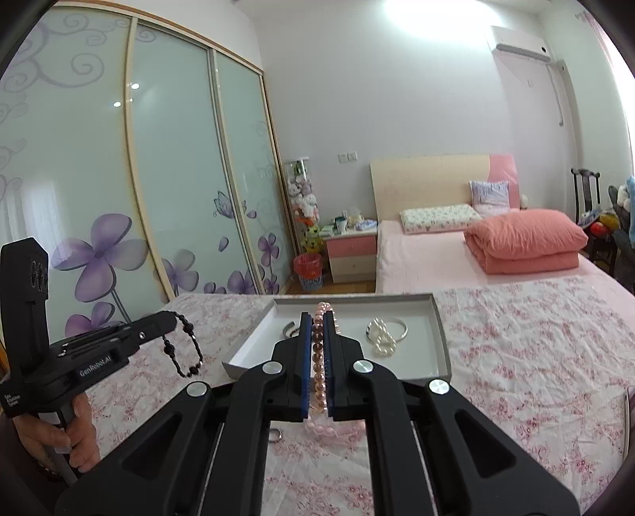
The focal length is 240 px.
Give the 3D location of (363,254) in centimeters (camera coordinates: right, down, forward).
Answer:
(39.5, -2.8, 208.3)

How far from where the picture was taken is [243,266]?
1.722m

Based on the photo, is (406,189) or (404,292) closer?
(404,292)

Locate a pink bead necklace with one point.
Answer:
[317, 357]

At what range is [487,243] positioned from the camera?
0.995 metres

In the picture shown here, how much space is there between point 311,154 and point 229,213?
1.087 metres

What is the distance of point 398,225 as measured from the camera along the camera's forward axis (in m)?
2.019

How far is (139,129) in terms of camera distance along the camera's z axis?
2.730 ft

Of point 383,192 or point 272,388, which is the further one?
point 383,192

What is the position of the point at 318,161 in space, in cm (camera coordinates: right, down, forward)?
(0.8, -92.7, 224.4)

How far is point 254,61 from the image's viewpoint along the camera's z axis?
72.10 inches

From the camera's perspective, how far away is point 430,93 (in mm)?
1713

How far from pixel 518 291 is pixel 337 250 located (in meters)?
1.781

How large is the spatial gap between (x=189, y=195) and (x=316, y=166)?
136.3 cm

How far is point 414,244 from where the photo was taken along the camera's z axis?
1569 mm

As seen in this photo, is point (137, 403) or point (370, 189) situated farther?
point (370, 189)

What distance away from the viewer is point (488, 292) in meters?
0.418

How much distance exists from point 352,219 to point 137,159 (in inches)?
71.06
